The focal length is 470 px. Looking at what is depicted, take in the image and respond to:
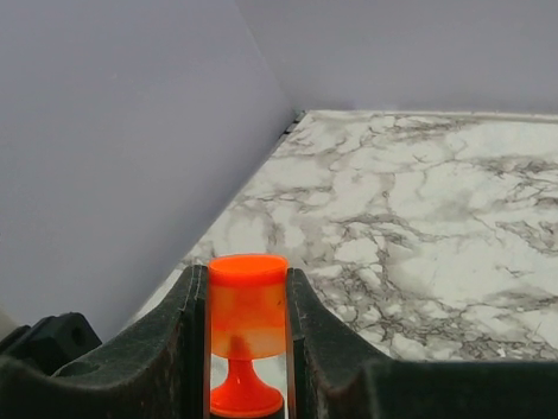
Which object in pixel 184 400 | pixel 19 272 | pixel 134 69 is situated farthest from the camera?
pixel 134 69

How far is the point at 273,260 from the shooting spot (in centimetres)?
15.2

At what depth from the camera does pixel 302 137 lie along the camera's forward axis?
31.67 inches

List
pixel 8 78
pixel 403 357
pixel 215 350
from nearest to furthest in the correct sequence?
pixel 215 350 < pixel 403 357 < pixel 8 78

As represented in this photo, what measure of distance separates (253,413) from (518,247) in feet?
1.357

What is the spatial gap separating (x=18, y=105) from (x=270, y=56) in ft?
1.394

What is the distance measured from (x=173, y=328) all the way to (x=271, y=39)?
0.769 meters

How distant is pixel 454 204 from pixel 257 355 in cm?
46.2

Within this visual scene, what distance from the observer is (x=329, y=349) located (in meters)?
0.081

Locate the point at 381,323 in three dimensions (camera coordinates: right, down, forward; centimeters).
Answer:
(10.8, 12.0, 48.8)

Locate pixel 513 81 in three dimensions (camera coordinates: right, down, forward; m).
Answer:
(0.294, -0.161, 0.590)

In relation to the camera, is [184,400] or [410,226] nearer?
[184,400]

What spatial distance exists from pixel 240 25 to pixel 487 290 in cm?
57.7

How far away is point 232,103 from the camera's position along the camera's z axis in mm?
802

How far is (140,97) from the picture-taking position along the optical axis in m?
0.684

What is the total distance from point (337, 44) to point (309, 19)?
0.057 m

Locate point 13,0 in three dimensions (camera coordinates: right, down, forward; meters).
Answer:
(-0.319, -0.251, 0.551)

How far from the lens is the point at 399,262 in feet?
1.745

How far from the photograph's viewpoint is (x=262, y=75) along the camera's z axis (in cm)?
84.0

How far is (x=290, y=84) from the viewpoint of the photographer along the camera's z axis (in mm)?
855

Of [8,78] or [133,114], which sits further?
[133,114]

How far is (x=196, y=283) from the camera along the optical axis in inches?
4.99
